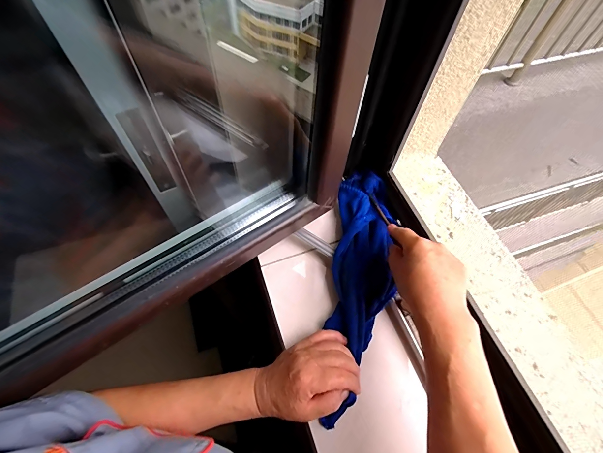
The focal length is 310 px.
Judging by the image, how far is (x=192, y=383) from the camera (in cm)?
35.8

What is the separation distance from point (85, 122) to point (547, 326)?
2.350ft

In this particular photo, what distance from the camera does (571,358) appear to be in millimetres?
428

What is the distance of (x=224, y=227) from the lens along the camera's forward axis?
0.387 meters

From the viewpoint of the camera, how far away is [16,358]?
30.6 cm

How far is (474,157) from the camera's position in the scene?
2033 millimetres

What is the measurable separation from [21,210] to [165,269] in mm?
175

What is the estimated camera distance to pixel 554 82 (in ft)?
5.940

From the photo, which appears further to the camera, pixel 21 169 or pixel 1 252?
pixel 21 169

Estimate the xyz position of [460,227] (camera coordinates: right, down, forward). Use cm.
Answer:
(26.2, 0.1, 50.8)

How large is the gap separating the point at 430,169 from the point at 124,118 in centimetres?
48.7

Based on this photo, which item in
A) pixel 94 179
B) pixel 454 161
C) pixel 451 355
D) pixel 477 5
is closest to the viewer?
pixel 451 355

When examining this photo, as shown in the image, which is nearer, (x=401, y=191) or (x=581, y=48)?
(x=401, y=191)

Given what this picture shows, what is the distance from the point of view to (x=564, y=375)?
402 mm

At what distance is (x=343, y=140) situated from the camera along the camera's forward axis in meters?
0.322

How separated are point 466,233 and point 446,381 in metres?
0.308

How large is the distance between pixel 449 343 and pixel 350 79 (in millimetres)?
245

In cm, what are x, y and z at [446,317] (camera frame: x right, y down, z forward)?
(13.3, 8.3, 28.2)

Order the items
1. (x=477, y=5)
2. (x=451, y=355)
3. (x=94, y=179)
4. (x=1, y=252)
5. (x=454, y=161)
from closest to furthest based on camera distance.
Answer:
(x=451, y=355)
(x=1, y=252)
(x=477, y=5)
(x=94, y=179)
(x=454, y=161)

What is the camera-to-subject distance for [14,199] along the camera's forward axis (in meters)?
0.350

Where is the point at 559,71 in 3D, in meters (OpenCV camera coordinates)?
(1.475, -0.885, 1.760)

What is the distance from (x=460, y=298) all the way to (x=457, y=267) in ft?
0.133

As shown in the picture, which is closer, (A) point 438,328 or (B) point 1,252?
(A) point 438,328
